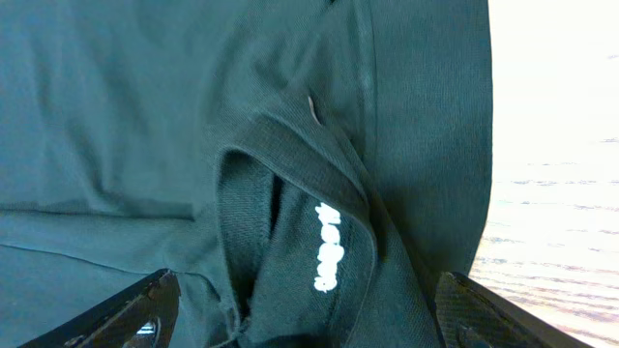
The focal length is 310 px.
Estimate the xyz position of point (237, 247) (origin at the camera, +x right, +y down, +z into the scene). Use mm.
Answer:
(-38, 41, 172)

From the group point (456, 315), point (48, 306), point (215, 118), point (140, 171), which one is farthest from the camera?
point (48, 306)

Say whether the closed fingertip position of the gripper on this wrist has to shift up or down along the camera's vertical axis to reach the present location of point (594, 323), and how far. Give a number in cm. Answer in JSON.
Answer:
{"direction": "down", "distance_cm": 2.9}

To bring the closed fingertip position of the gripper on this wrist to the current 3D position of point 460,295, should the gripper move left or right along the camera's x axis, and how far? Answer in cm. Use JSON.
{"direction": "right", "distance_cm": 4.0}

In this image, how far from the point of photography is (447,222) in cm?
15.4

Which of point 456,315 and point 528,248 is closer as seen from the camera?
point 456,315

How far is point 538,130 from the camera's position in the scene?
142 millimetres

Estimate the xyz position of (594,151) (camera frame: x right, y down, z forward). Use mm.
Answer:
(125, -9, 135)

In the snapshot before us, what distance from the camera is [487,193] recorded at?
14.8cm

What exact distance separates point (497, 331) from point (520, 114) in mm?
116

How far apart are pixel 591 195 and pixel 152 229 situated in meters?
0.245

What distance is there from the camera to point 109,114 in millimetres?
237

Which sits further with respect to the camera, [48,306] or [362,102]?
[48,306]

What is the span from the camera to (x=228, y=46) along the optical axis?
0.657 ft

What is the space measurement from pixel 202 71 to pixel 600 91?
0.212m

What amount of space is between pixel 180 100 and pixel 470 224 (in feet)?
0.635

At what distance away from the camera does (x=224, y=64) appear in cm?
20.1

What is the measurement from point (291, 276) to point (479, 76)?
0.450 feet

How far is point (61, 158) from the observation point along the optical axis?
252mm

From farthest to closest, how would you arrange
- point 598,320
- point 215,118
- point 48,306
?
point 48,306
point 215,118
point 598,320

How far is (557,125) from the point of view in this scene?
14.0cm

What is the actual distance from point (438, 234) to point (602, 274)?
0.066 meters

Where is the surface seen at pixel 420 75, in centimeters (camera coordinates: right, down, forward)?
(5.8, -5.0, 16.0)

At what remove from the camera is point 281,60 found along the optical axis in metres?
0.187

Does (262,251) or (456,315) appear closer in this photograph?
(456,315)

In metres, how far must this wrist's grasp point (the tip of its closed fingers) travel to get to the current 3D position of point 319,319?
0.082

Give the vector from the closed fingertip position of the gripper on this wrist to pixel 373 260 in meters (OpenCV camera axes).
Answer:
(0.032, 0.007, 0.055)
